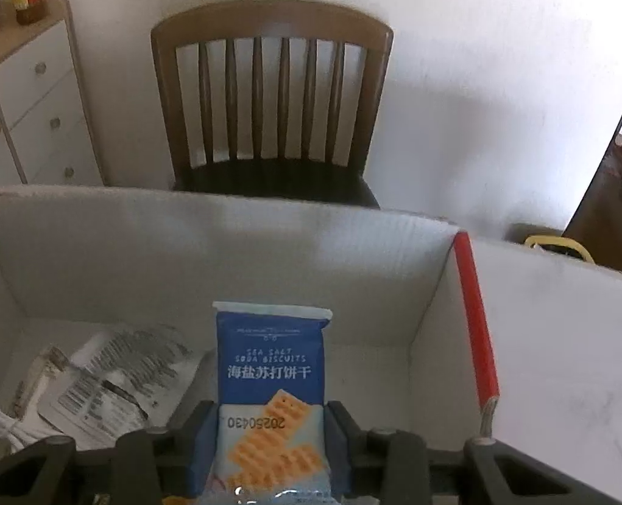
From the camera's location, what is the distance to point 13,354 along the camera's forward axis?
0.831 feet

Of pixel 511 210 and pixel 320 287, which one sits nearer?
pixel 320 287

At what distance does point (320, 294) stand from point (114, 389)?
122 mm

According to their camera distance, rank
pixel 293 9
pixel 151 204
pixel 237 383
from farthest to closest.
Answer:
pixel 293 9 → pixel 151 204 → pixel 237 383

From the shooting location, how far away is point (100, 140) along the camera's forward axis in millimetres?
1052

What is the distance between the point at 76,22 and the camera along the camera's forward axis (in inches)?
32.38

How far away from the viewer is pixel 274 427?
0.426 feet

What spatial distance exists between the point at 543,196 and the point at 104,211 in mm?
1140

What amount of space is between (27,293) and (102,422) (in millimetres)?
122

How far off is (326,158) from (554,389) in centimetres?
79.8

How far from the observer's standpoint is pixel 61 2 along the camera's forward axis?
77.0 centimetres

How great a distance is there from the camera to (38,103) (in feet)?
2.487

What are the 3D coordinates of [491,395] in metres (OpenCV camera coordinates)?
(0.070, 0.052, 0.156)

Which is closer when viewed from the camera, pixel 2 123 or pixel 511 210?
pixel 2 123

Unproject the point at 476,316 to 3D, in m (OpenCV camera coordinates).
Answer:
(0.071, 0.026, 0.183)

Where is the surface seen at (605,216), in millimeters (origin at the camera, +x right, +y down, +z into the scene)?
(1411, -211, 1834)

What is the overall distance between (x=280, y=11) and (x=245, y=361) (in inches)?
31.57

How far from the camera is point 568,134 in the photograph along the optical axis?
94.6 cm

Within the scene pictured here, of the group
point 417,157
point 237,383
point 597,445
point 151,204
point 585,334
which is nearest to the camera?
point 237,383

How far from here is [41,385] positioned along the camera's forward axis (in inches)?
8.08

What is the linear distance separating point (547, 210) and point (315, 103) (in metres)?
0.690

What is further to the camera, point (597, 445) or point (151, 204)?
point (597, 445)

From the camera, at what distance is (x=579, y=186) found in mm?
1048
